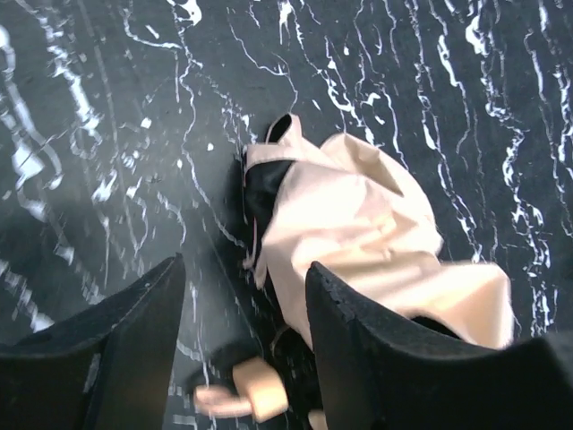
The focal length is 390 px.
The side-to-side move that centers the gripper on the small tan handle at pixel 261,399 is 0.011 m right.
